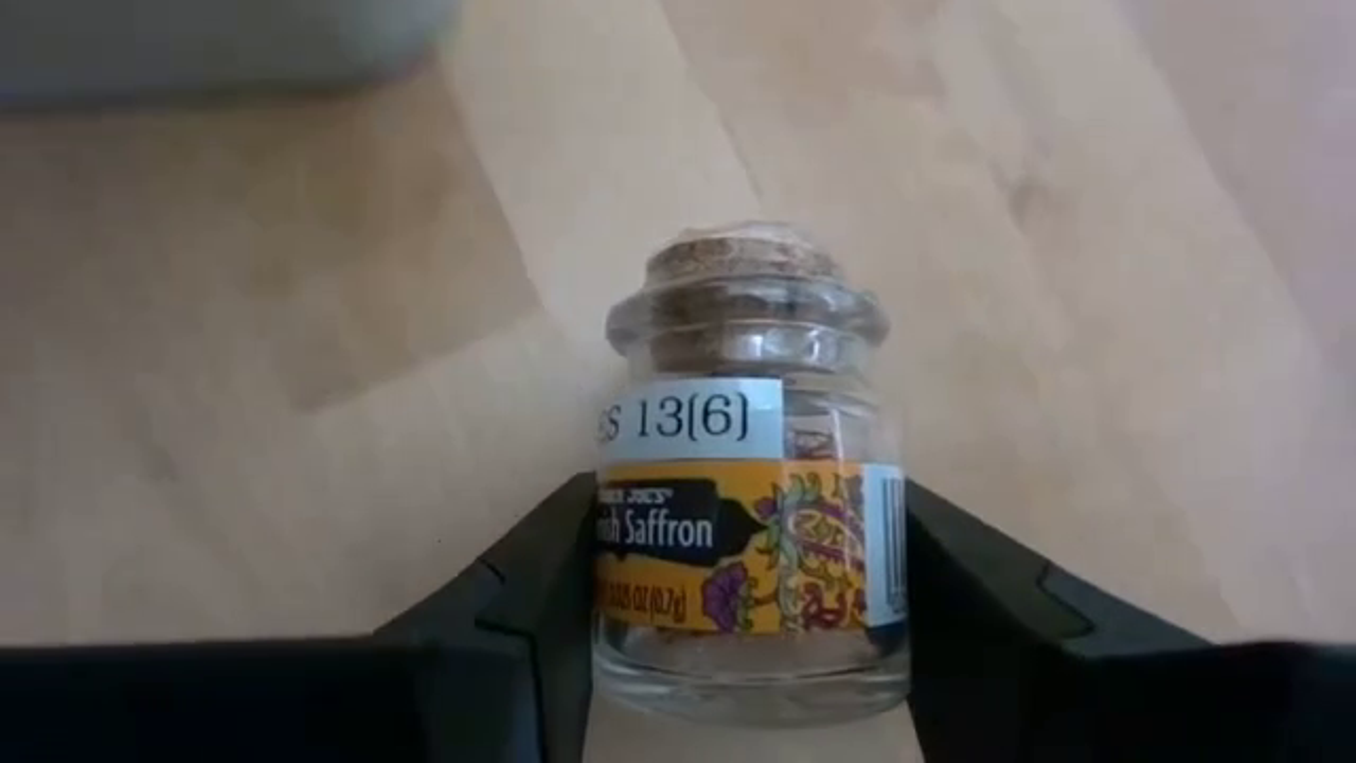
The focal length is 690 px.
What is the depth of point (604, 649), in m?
0.08
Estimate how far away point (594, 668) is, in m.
0.08
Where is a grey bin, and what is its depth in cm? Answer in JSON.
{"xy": [87, 49], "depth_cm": 12.7}
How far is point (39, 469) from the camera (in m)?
0.11
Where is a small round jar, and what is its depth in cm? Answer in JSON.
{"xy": [751, 626], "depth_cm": 7.2}
